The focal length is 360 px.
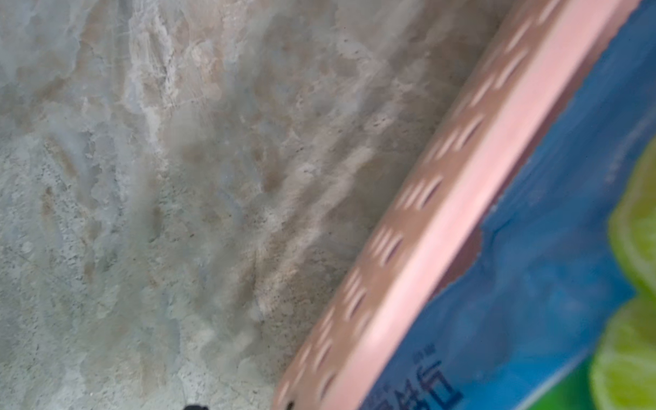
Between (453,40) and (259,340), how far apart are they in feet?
0.417

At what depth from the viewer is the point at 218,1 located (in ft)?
0.443

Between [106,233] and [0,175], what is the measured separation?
5.5 cm

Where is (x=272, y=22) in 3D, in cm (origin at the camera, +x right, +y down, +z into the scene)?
(-2.2, -6.4, 13.7)

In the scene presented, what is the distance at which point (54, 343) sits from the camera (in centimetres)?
13.8

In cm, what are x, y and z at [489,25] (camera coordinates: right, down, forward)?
(5.3, -5.8, 14.3)

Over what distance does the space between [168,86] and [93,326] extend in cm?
10.2

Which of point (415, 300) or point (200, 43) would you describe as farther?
point (200, 43)

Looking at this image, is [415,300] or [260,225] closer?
[415,300]

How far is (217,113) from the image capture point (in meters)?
0.138

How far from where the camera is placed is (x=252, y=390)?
14.6 cm

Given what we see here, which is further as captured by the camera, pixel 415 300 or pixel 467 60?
pixel 467 60

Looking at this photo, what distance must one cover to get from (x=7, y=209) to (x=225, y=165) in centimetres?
10.1

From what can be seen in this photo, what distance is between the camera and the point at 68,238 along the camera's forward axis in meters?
0.136

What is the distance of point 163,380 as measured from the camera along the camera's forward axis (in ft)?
0.469

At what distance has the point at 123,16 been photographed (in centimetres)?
13.2

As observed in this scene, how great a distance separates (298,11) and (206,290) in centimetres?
10.7

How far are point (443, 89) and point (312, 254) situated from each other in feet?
0.239

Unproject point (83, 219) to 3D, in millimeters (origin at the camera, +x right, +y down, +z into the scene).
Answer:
(-104, 6, 136)

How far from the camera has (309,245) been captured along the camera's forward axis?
14.4 cm

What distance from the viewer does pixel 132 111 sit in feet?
0.443
